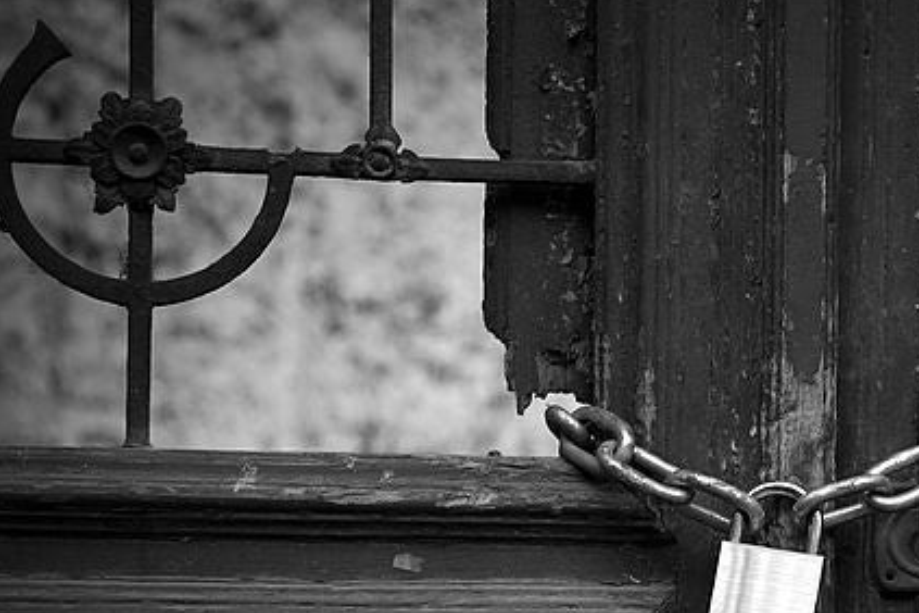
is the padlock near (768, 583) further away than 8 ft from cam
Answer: No.
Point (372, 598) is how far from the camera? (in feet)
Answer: 4.1 ft.
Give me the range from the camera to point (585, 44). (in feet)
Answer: 4.2 ft.
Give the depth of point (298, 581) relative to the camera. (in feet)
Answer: 4.1 ft.
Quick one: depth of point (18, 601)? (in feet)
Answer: 4.0 ft.
